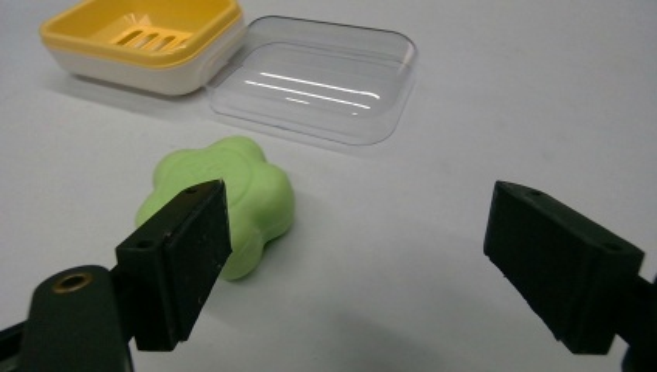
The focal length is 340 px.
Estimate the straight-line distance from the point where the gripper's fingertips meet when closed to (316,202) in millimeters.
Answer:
62

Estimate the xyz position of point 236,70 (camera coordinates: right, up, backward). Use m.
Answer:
(-0.069, 0.087, -0.254)

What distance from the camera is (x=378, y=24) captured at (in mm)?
289

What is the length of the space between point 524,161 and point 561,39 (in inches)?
5.75

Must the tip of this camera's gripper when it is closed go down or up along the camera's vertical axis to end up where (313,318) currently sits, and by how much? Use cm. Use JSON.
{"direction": "down", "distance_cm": 4.7}

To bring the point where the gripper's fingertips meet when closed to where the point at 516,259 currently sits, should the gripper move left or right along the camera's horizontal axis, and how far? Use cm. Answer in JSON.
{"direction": "right", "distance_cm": 3.9}

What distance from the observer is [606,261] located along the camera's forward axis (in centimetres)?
6.3

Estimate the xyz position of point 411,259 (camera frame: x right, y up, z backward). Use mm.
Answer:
(37, -33, -151)

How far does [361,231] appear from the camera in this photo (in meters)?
0.161

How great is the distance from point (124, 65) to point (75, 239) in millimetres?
117

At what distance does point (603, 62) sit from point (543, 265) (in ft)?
0.795

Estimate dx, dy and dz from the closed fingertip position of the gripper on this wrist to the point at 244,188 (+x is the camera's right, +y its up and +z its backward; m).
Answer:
(-0.043, 0.005, -0.024)

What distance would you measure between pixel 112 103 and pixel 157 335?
22.8 cm

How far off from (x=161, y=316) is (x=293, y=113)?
0.170 metres

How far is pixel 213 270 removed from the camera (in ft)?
0.281

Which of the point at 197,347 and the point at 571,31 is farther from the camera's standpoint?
the point at 571,31

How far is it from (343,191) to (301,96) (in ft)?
0.284

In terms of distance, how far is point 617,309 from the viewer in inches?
2.58

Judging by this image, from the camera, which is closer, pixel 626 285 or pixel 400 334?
pixel 626 285

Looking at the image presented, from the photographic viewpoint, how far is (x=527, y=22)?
0.278 m

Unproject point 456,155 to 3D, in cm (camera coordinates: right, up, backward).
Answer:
(7.2, 1.7, -18.8)

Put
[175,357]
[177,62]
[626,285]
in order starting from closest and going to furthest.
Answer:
[626,285] < [175,357] < [177,62]

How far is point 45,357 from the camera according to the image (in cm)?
4.4

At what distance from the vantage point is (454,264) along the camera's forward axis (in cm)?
14.8

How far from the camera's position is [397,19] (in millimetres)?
292

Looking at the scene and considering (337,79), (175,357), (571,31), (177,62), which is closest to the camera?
(175,357)
